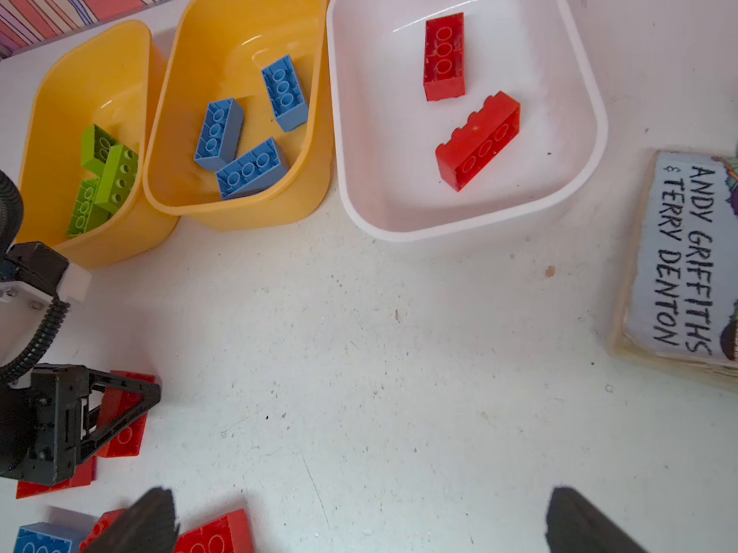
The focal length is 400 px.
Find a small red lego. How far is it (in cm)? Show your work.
Pixel: (444, 78)
Edges: (443, 17), (444, 98)
Apparent size = sqrt((444 - 443)^2 + (98 - 17)^2) = 81 px
True size ≈ 6.8 cm
Distance = focal length * true size / apparent size = 400 * 6.8 / 81 = 33.6 cm
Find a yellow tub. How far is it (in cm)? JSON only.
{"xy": [256, 15], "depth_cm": 42.4}
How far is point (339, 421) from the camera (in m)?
0.296
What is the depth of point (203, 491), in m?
0.316
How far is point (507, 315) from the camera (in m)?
0.277
